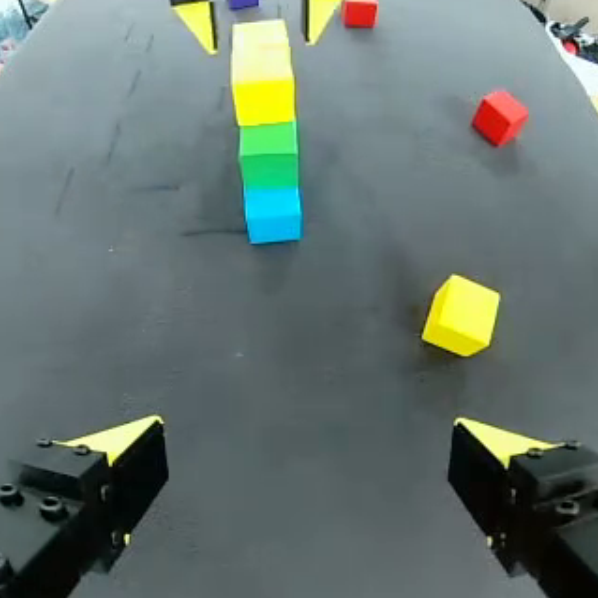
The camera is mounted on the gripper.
Which side of the green cube at (265, 145), left or right from the camera's view, can a gripper come in from sideways with no risk of bumping the yellow cube at (462, 319)? Format: JSON
=> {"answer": "left"}
Reading the image from right to left, which do you come to first, the blue cube at (270, 207) or the yellow cube at (462, 319)? Format: JSON
=> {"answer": "the yellow cube"}
In image terms, which way, left or right, should the gripper shift to go from the red cube at (499, 120) over to the blue cube at (270, 207)? Format: JSON
=> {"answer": "left"}
To give the red cube at (499, 120) more sideways clearance from the green cube at (265, 145), which way should the red cube at (499, 120) be slid in the image, right or left? Format: JSON
=> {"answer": "right"}
